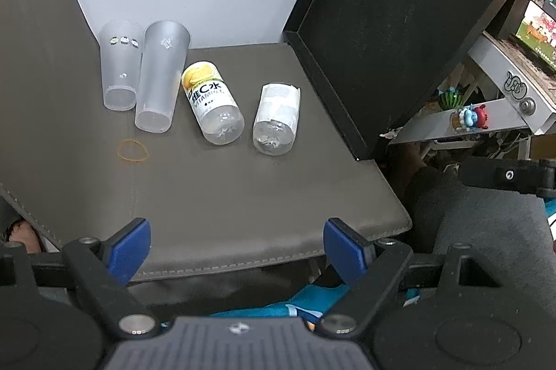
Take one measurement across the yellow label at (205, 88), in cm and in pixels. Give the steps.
True size ≈ 5.7 cm
Opposite edges: (187, 97), (223, 81)
Size in the image = √((223 - 187)² + (97 - 81)²) = 39 px
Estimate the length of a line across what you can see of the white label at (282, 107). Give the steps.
True size ≈ 5.6 cm
Opposite edges: (260, 102), (298, 112)
Size in the image = √((298 - 260)² + (112 - 102)²) = 39 px
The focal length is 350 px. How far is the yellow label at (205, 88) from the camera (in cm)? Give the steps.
Distance = focal length × true size / size in the image = 350 × 5.7 / 39 = 51.2 cm
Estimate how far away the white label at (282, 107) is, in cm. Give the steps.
Distance = focal length × true size / size in the image = 350 × 5.6 / 39 = 50.3 cm
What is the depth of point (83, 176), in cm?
38.1
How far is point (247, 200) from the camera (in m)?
0.45
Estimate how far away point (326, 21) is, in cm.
62.2
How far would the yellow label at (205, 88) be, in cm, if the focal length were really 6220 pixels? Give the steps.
Distance = focal length × true size / size in the image = 6220 × 5.7 / 39 = 909.1 cm
